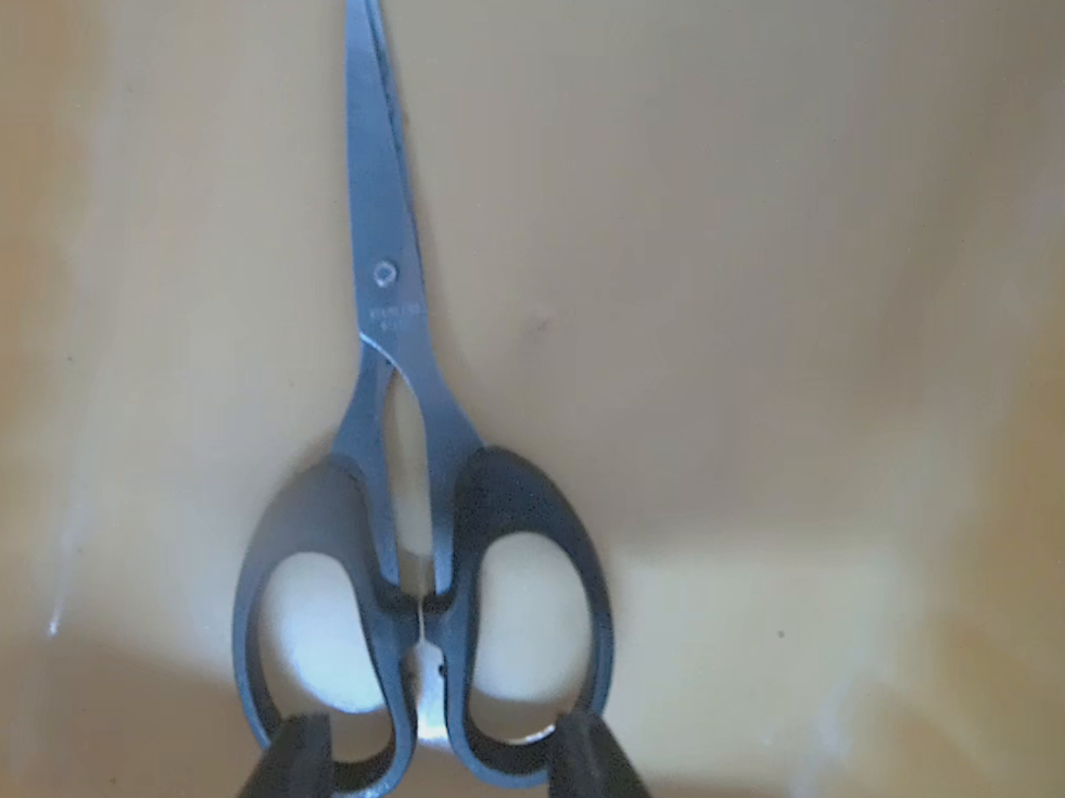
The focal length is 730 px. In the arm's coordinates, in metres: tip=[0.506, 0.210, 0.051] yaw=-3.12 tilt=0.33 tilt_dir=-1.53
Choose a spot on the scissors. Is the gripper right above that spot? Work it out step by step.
Scissors: pixel (489, 492)
Spot straight below the gripper: (445, 630)
Error right in the picture ≈ 0.006 m
Error up in the picture ≈ 0.023 m
Picture right, in the arm's axes = (cos(yaw), sin(yaw)) = (cos(-3.12), sin(-3.12)) = (-1.000, -0.022)
Picture up, in the arm's axes = (-sin(yaw), cos(yaw)) = (0.022, -1.000)
Move = error right × picture right + error up × picture up = 0.006 × (-1.000, -0.022) + 0.023 × (0.022, -1.000) = (-0.005, -0.023) m
New position = tip + move = (0.506, 0.210) + (-0.005, -0.023) = (0.501, 0.187) m
Distance to move = √((-0.005)² + (-0.023)²) = 0.024 m
Lined up (within 0.02 m)? 0.024 ≥ 0.02, so no
